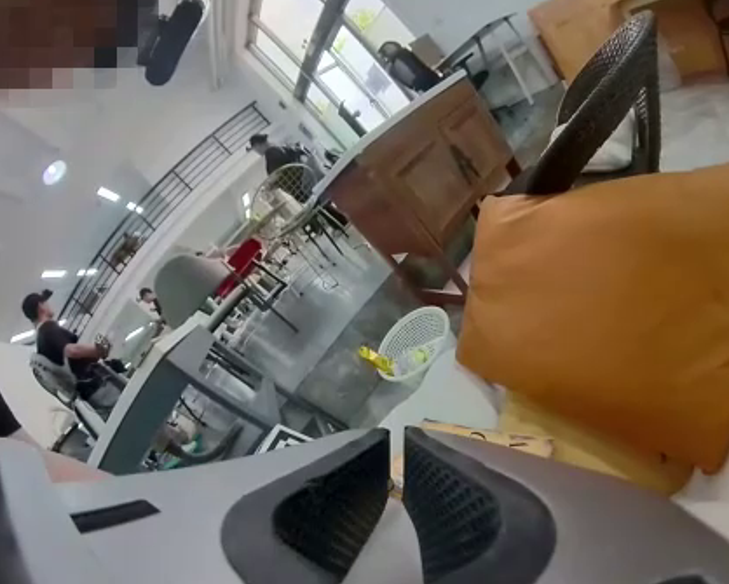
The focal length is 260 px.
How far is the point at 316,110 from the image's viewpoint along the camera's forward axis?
17.120ft

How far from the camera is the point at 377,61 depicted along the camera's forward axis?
3454mm

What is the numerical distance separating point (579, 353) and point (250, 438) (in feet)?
2.976

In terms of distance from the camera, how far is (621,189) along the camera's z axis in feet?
0.834

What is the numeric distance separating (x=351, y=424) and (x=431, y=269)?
0.849 metres

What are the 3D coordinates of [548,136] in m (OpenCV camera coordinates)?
(1.132, -0.996, 1.289)

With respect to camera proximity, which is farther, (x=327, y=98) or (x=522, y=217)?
(x=327, y=98)

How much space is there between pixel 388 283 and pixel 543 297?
2.825 ft

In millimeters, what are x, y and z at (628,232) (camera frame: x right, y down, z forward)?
(331, -79, 235)

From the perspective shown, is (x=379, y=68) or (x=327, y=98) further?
(x=327, y=98)

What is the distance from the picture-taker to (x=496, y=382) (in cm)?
46.7

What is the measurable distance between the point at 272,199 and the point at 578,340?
2.309m

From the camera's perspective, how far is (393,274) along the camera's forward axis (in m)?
1.204

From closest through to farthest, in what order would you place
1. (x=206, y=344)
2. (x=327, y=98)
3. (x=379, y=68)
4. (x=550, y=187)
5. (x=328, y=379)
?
(x=550, y=187) < (x=206, y=344) < (x=328, y=379) < (x=379, y=68) < (x=327, y=98)

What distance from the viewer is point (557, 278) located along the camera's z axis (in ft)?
1.092

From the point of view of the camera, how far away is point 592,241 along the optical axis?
28.3 cm

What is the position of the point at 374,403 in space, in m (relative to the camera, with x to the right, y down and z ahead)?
(0.038, 0.516, 1.162)

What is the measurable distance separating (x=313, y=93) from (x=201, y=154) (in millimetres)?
2845

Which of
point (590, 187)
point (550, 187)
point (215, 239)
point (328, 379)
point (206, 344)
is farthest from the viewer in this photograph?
point (215, 239)

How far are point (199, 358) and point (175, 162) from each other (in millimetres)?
6520

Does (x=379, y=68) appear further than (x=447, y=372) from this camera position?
Yes

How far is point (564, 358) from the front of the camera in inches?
12.18

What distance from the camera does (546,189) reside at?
0.383 metres
